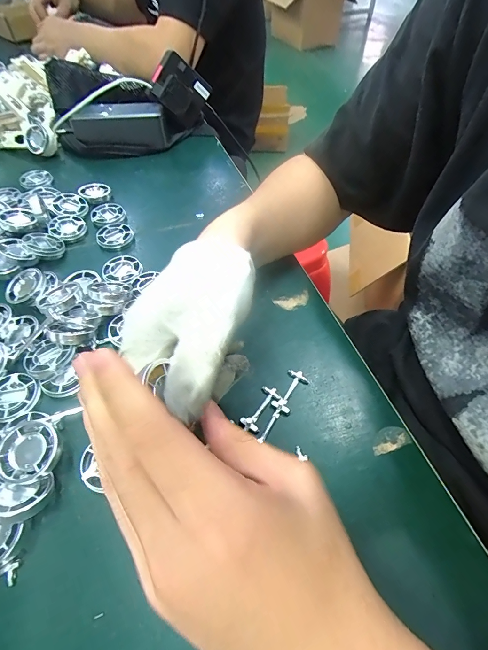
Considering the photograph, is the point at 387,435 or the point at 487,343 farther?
the point at 487,343

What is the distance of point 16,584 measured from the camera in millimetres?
192

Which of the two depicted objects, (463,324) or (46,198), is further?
(46,198)

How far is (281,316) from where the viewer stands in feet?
1.035

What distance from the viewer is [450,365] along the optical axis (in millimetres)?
298

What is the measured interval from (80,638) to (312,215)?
35.8 centimetres

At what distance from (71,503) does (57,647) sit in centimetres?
7.0

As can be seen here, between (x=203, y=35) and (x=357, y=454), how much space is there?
0.787 meters

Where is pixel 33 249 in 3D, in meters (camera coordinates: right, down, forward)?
(-0.219, -0.078, 0.345)

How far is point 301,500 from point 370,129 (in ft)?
1.007

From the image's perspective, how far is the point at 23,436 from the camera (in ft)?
0.725

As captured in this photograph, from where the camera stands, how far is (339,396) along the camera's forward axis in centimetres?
26.6

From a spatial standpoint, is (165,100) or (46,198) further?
(165,100)

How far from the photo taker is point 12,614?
18.3cm

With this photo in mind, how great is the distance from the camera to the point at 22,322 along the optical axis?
0.296m

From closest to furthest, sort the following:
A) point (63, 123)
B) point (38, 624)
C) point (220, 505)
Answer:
point (220, 505) < point (38, 624) < point (63, 123)

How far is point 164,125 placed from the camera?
49.5 cm

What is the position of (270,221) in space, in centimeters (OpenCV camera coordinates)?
(2.2, -8.4, 27.0)

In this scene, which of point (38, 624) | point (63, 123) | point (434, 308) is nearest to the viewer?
point (38, 624)

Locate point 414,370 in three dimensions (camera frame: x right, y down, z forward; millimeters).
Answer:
(182, 48, 353)

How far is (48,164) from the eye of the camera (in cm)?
48.9

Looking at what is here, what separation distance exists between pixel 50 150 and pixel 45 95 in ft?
0.529

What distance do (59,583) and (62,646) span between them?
29mm
